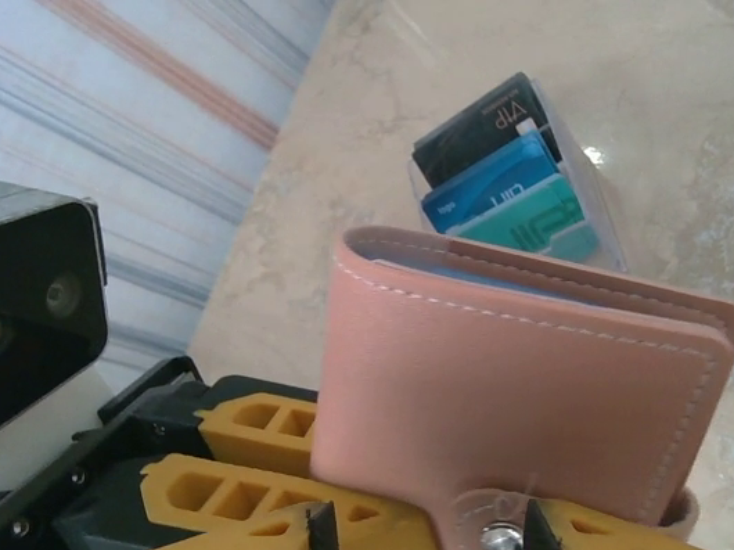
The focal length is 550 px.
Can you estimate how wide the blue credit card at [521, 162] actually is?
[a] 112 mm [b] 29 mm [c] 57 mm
[b]
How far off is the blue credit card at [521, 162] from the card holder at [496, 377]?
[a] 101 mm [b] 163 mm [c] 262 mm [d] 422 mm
[c]
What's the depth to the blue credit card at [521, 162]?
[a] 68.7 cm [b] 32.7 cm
[b]
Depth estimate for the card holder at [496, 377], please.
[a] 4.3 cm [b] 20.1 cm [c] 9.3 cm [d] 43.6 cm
[c]
